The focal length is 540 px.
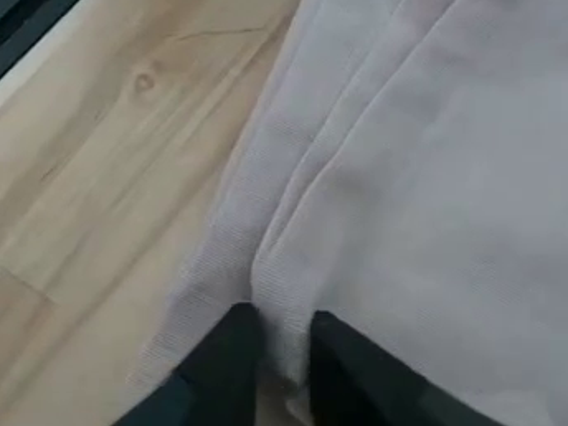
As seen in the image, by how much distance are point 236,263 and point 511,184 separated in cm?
7.8

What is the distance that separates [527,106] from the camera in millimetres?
161

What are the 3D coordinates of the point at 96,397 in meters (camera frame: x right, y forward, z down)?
(-0.040, 0.108, 0.039)

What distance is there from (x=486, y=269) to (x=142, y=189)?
0.088 metres

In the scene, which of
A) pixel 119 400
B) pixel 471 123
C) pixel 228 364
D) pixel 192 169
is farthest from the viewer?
pixel 471 123

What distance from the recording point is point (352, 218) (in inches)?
5.50

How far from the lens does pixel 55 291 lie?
116 mm

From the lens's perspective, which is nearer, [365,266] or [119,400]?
[119,400]

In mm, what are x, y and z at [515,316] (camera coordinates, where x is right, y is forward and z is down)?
(56, 135, 25)

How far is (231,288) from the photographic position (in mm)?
124

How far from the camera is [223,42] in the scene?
15.1 centimetres

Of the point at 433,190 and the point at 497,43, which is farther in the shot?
the point at 497,43

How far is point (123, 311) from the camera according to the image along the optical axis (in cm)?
11.6

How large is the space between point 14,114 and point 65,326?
5.9 cm

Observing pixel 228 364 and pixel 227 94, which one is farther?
pixel 227 94

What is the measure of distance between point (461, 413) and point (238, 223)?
7.5 centimetres

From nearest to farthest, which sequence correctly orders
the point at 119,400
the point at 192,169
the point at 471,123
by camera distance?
1. the point at 119,400
2. the point at 192,169
3. the point at 471,123

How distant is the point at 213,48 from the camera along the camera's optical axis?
0.491 ft

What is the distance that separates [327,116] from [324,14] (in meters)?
0.034

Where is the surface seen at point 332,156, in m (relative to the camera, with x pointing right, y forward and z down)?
(0.012, 0.145, -0.015)

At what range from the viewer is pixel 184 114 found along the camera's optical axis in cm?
14.0

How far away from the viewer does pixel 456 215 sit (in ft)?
0.474
